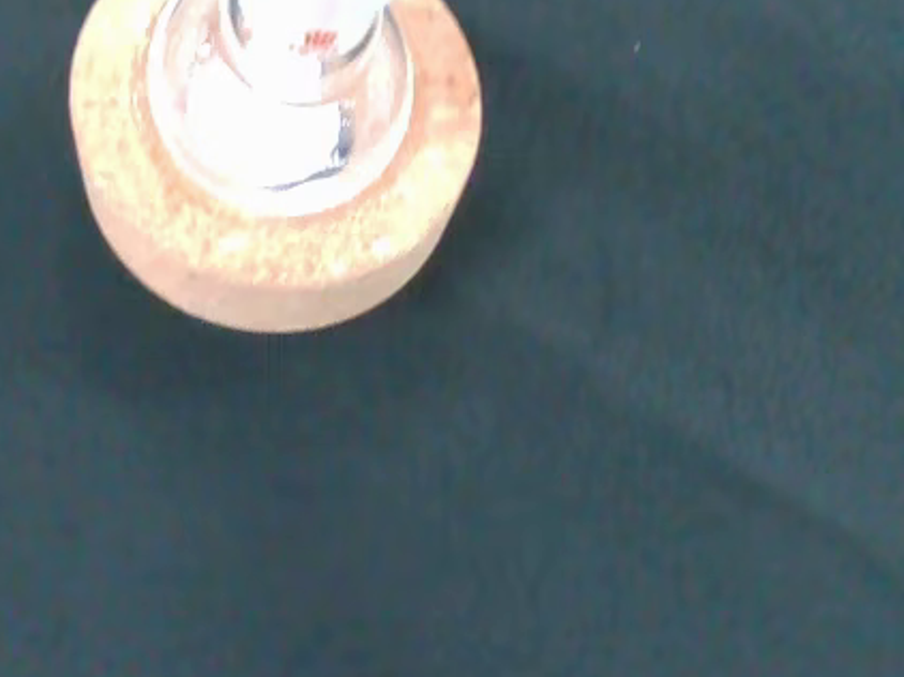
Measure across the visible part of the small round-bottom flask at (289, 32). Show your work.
True span: about 4.5 cm
Endpoints: (155, 31), (402, 34)
Span in the image = sqrt((402 - 155)^2 + (34 - 31)^2) = 247 px
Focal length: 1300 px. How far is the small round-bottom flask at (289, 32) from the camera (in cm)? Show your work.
Distance = focal length * true span / span in the image = 1300 * 4.5 / 247 = 23.7 cm
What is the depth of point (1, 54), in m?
0.273
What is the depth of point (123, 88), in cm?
24.1
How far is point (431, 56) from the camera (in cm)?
25.6
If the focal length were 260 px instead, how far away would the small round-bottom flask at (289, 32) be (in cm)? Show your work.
Distance = focal length * true span / span in the image = 260 * 4.5 / 247 = 4.7 cm
